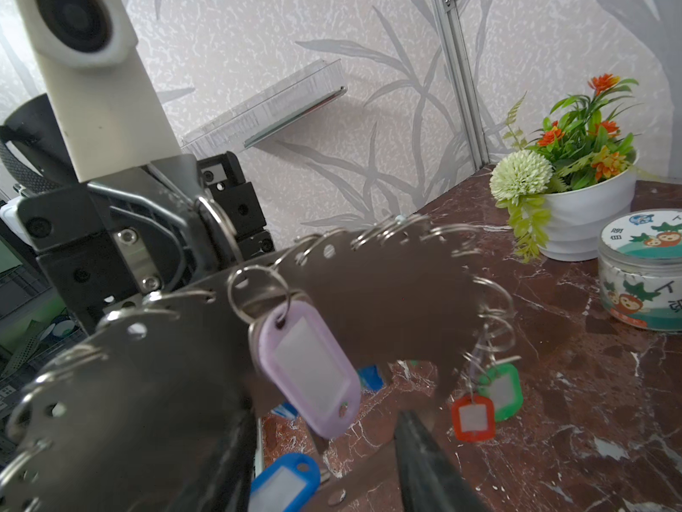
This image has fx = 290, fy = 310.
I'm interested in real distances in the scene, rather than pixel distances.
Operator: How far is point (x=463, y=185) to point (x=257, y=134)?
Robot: Approximately 20.2 in.
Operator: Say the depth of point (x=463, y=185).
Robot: Approximately 29.5 in.
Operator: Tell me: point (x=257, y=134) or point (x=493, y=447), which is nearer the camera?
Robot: Point (x=493, y=447).
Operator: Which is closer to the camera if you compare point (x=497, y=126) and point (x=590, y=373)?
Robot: Point (x=590, y=373).
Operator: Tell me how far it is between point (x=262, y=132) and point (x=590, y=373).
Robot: Approximately 23.7 in.
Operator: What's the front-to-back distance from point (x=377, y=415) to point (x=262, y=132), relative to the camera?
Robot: Approximately 8.0 in.
